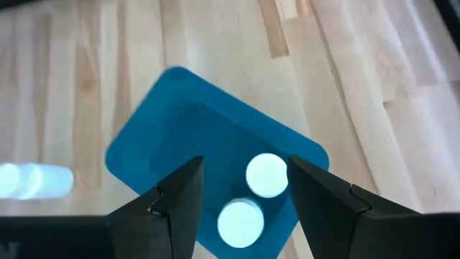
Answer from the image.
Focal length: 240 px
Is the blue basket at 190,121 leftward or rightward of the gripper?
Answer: left
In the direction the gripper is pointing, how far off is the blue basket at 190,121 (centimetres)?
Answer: 18.5
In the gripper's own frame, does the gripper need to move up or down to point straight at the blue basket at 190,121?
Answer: down
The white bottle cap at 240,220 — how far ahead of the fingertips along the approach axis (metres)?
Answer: 0.057
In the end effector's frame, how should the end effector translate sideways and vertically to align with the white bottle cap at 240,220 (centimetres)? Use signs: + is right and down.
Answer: -0.1, 8.2
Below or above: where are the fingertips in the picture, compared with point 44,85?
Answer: below
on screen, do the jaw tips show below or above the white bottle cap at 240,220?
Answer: above
